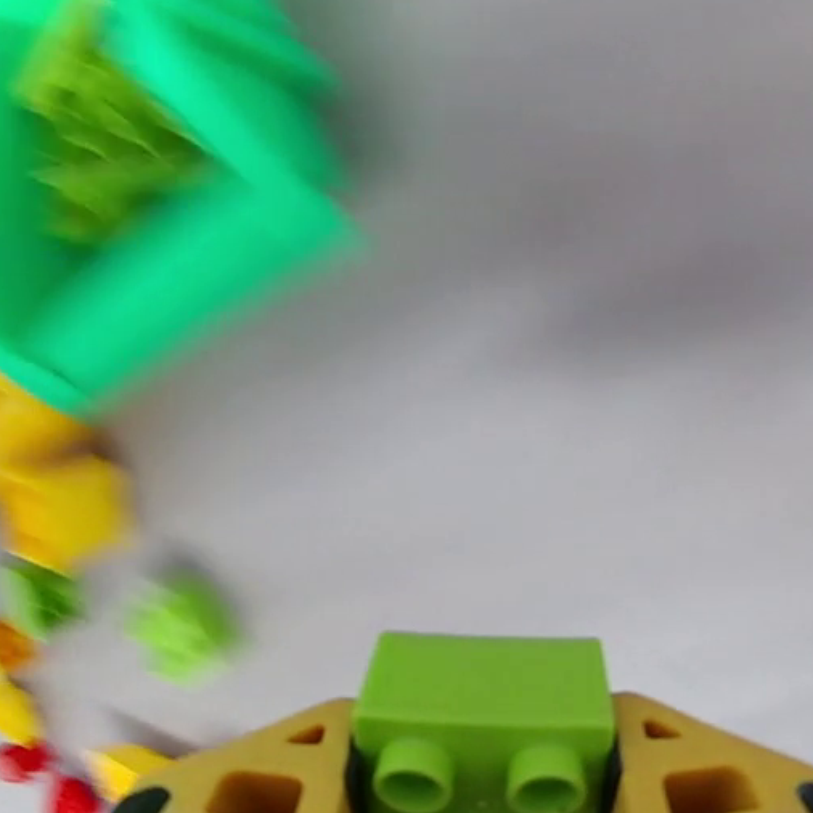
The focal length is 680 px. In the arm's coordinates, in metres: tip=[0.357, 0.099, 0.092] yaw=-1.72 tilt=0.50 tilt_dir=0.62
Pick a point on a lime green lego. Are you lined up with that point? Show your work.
Lime green lego: pixel (486, 736)
Where the gripper would land: (508, 730)
Gap right in the image ~ 0.003 m
Gap up in the image ~ 0.012 m
Image right, in the arm's axes = (cos(yaw), sin(yaw)) = (cos(-1.72), sin(-1.72)) = (-0.149, -0.989)
Image up, in the arm's axes = (-sin(yaw), cos(yaw)) = (0.989, -0.149)
Move = gap right * image right + gap up * image up = 0.003 * (-0.149, -0.989) + 0.012 * (0.989, -0.149) = (0.011, -0.005) m
Target = tip + move = (0.357, 0.099) + (0.011, -0.005) = (0.368, 0.094) m
Length of the move = sqrt(0.011**2 + (-0.005)**2) = 0.012 m
Lined up (within 0.02 m)? 0.012 < 0.02, so yes
